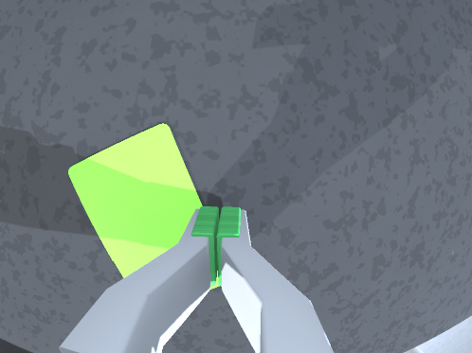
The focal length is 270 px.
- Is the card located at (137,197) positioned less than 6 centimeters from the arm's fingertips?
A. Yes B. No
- A. Yes
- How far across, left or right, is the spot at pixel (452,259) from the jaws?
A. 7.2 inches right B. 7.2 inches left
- A. 7.2 inches right
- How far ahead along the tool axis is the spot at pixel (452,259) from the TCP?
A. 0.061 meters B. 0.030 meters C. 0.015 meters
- B. 0.030 meters
